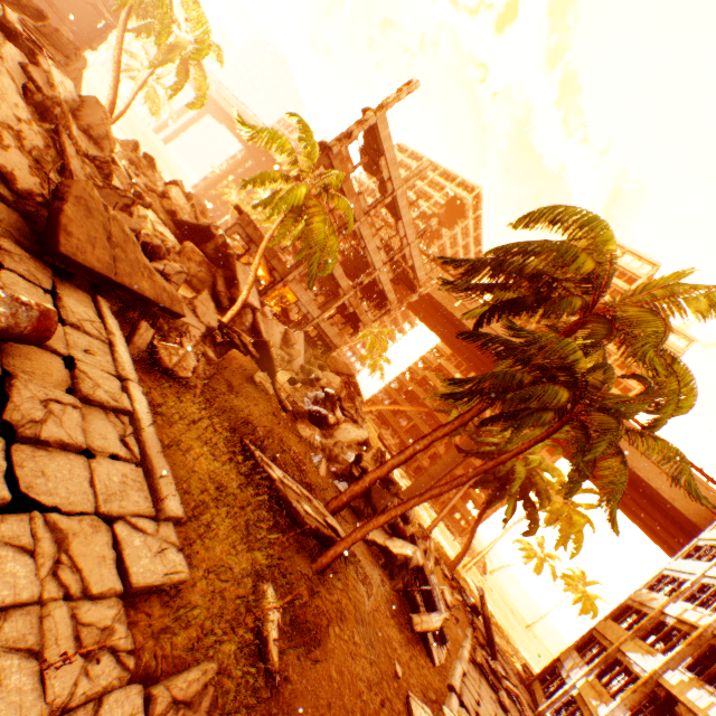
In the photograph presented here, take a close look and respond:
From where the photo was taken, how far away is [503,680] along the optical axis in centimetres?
1562

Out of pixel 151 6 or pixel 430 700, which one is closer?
pixel 430 700

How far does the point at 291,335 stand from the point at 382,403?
132ft

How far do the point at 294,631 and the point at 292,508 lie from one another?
2.61 m

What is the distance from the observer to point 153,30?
926 inches

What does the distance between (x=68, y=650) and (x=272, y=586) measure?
3842 millimetres

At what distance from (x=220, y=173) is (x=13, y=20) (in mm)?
70471

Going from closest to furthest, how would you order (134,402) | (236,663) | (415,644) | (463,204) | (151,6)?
1. (236,663)
2. (134,402)
3. (415,644)
4. (151,6)
5. (463,204)

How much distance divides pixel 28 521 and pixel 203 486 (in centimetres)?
296

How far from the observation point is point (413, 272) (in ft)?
102

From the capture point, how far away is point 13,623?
263 centimetres

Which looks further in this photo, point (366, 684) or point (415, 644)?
point (415, 644)

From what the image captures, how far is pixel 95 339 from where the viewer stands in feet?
19.9

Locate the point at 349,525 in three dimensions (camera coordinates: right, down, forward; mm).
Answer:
(-304, 6062, 12977)

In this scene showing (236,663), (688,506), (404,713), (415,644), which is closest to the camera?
(236,663)

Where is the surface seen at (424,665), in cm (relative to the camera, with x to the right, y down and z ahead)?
(205, 944, 1101)

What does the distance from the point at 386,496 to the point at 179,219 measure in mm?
18992

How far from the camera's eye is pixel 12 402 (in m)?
3.82

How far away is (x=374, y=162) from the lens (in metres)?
23.1

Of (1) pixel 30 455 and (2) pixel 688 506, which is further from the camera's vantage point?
(2) pixel 688 506

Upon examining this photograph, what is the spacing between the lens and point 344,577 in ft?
31.3

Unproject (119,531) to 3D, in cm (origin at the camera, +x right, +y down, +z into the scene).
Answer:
(-261, 190, 392)

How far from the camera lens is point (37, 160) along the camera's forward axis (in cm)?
785
